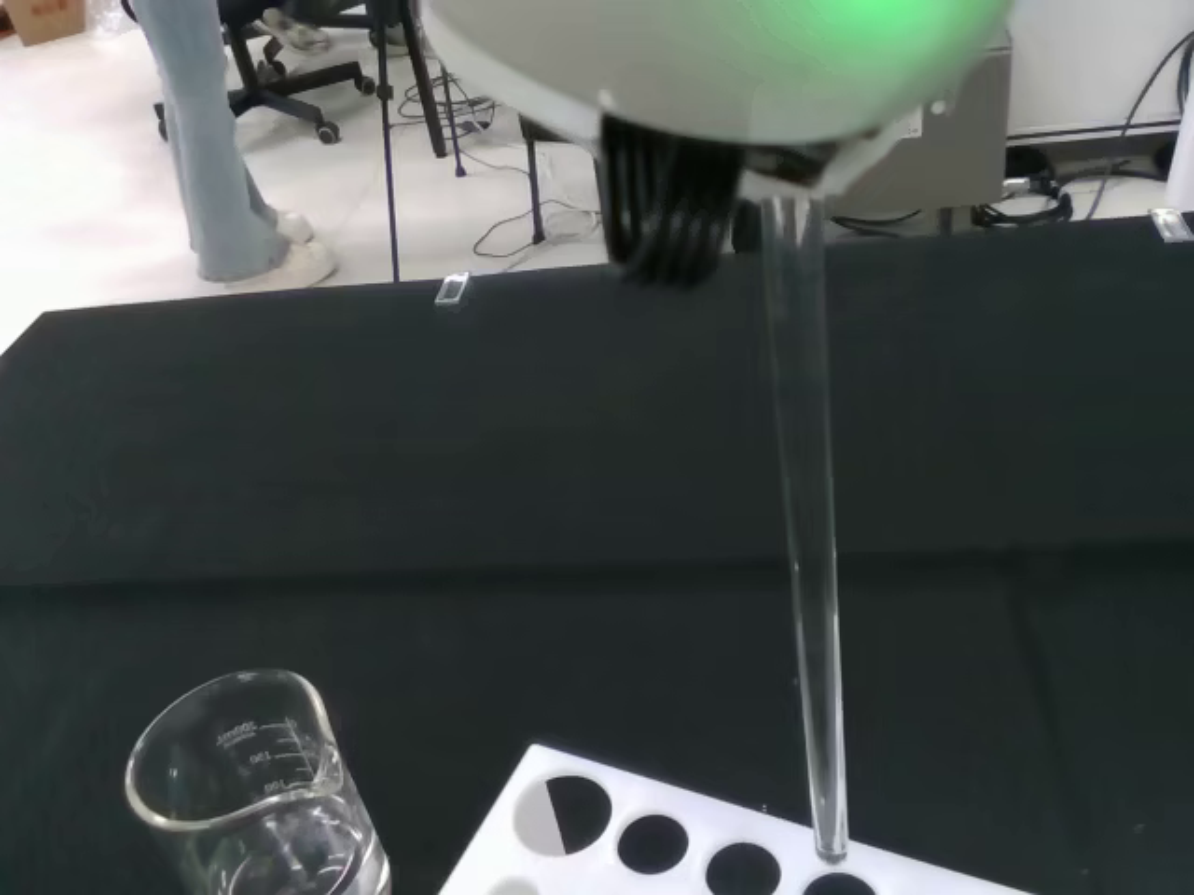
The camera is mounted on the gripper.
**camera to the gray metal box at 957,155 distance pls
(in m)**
2.245

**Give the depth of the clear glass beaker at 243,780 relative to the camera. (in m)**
0.435

